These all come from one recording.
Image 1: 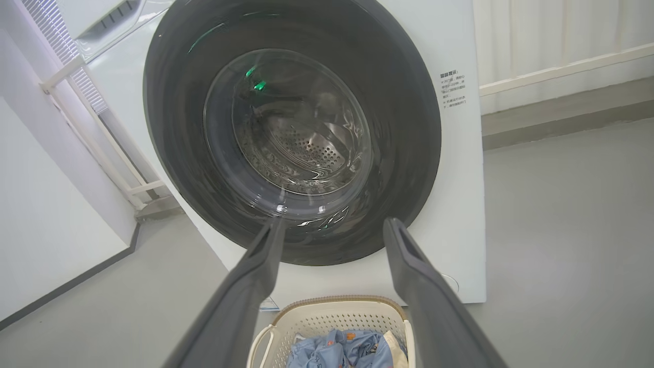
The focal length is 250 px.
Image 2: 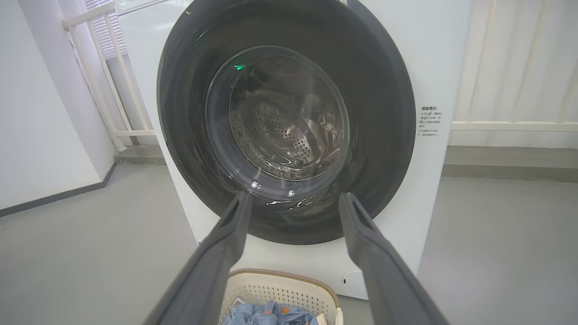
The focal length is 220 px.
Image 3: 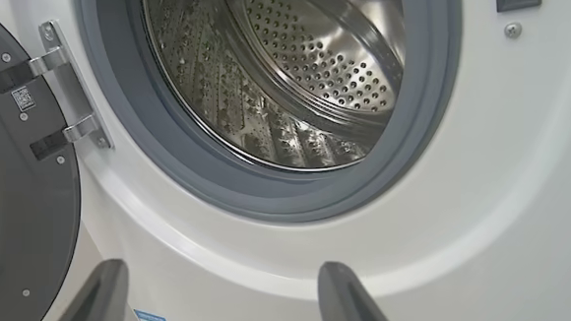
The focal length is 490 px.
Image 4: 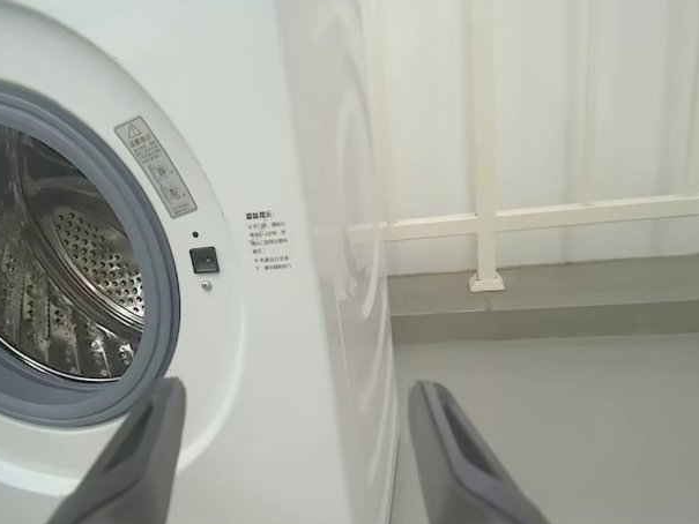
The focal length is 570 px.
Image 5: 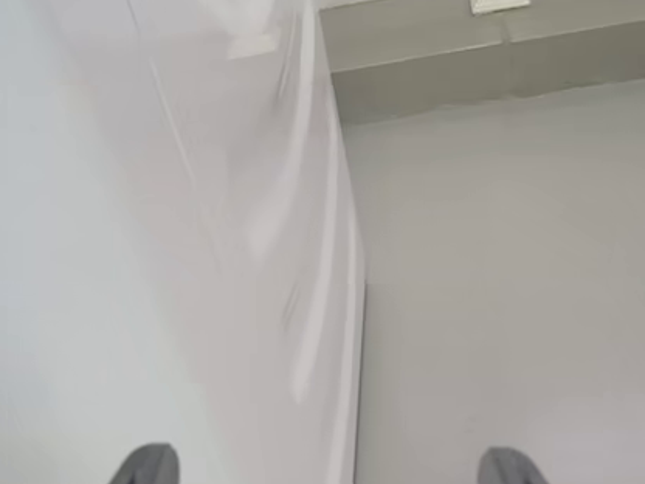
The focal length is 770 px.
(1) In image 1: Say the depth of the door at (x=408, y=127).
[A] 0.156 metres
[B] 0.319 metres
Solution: [B] 0.319 metres
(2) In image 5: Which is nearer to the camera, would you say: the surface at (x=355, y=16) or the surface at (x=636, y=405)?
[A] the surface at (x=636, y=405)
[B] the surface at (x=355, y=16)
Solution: [A] the surface at (x=636, y=405)
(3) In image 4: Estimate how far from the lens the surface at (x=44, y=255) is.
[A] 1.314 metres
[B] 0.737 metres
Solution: [B] 0.737 metres
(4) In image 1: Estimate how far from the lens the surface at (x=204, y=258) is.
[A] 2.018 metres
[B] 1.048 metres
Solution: [B] 1.048 metres
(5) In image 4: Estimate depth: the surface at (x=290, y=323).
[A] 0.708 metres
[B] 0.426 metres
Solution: [B] 0.426 metres
